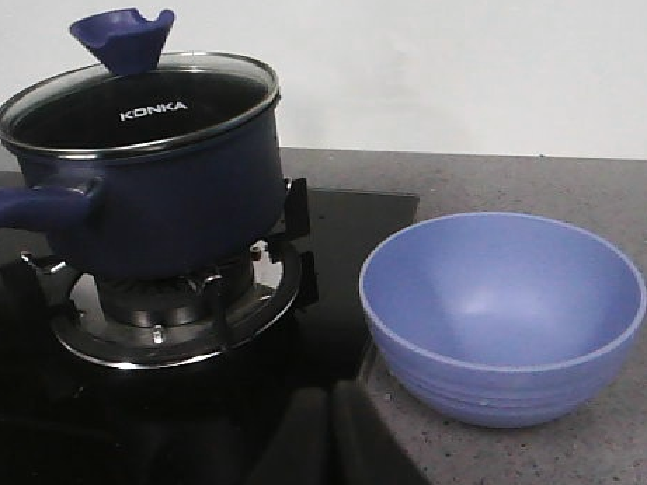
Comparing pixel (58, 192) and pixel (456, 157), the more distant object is pixel (456, 157).
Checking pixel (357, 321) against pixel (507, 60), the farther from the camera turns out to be pixel (507, 60).
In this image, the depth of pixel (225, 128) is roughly 38.4 centimeters.
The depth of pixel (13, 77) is 78.1 centimeters.
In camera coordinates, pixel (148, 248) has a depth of 39.9 centimeters.
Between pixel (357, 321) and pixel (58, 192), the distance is 20.8 centimeters.
